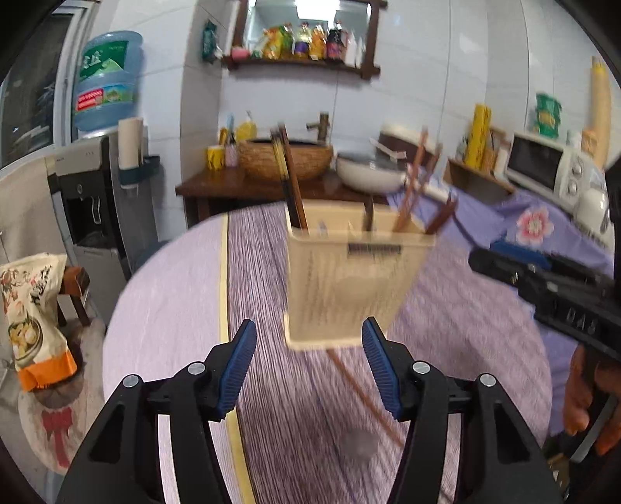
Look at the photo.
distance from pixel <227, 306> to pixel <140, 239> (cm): 76
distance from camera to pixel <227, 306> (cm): 31
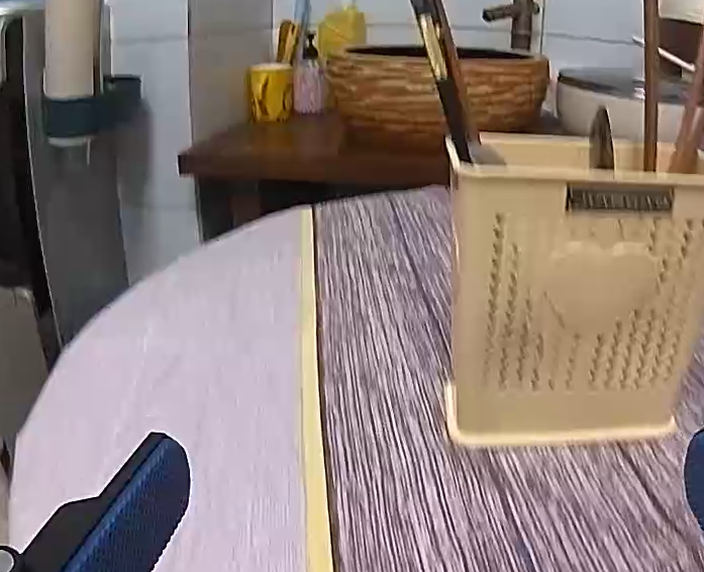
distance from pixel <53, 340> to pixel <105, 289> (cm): 17
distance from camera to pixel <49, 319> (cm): 91
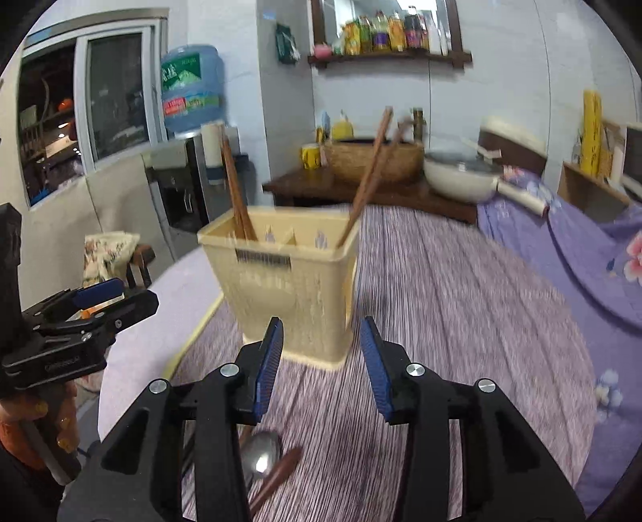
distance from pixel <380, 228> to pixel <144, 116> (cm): 119
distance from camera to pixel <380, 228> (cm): 53
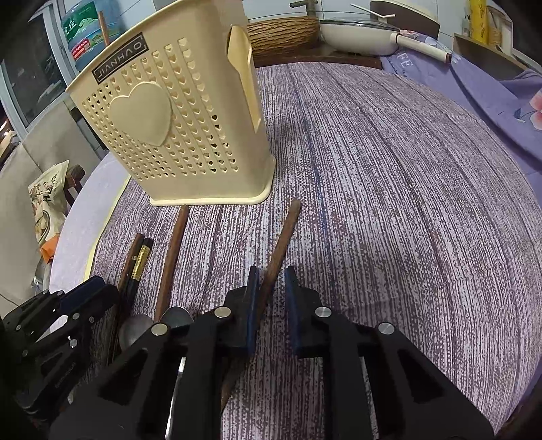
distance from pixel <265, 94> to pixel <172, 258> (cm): 30
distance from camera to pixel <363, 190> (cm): 16
